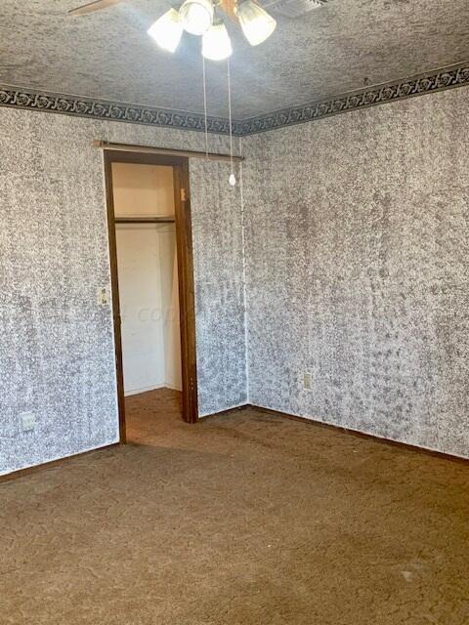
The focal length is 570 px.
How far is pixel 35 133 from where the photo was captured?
367 centimetres

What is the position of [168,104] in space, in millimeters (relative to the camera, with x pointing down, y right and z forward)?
(-1500, -476, 4117)

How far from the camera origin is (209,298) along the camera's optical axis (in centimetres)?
472

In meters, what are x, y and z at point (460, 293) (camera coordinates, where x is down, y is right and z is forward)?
(-0.12, 1.40, 3.54)

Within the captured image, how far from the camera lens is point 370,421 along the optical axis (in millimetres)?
4145

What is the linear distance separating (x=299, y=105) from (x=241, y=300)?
1.65 meters

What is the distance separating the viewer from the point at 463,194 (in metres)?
3.46

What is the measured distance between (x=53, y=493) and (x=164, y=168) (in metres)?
3.32

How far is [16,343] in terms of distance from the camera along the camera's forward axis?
143 inches

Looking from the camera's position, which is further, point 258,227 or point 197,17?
point 258,227

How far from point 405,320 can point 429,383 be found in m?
0.44

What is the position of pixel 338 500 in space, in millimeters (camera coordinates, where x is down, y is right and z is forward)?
(1052, 582, 3189)

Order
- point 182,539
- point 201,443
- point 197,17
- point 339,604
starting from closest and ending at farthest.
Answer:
1. point 197,17
2. point 339,604
3. point 182,539
4. point 201,443

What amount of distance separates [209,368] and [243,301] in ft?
2.21

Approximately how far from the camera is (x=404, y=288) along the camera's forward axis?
3820 mm

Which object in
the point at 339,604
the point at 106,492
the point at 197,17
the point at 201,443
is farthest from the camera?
the point at 201,443

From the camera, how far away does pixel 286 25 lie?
265cm

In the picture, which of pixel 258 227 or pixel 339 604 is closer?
pixel 339 604

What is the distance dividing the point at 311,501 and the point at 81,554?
1254mm

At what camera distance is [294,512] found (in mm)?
3070

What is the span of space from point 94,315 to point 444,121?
2.63 m

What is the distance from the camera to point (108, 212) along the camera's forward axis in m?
4.04

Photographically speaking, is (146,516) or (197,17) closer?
(197,17)
